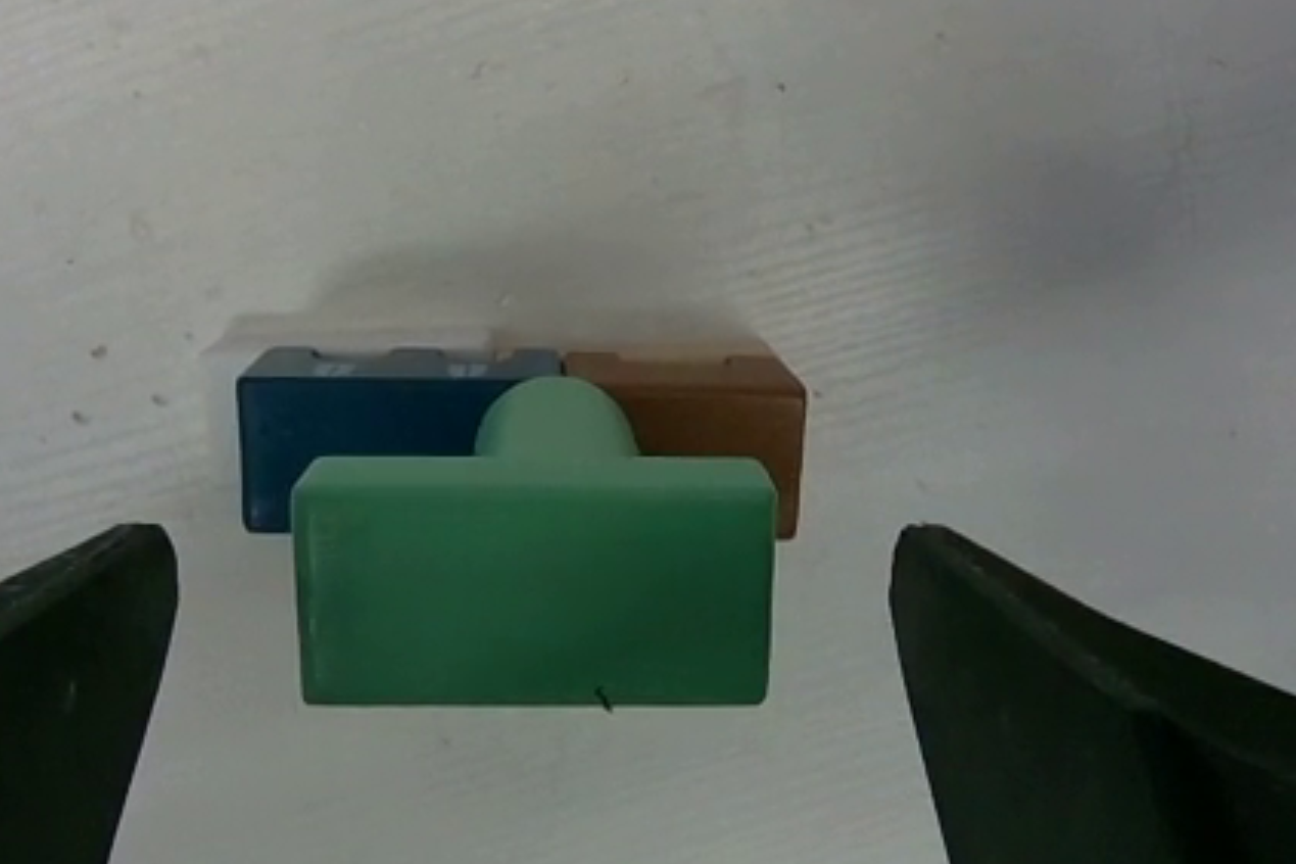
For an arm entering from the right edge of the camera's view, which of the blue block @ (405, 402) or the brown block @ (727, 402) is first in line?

The brown block

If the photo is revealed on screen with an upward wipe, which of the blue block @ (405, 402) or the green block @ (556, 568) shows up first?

The green block

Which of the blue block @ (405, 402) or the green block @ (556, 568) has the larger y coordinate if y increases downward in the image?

The green block

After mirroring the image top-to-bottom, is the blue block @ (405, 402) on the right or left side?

Left

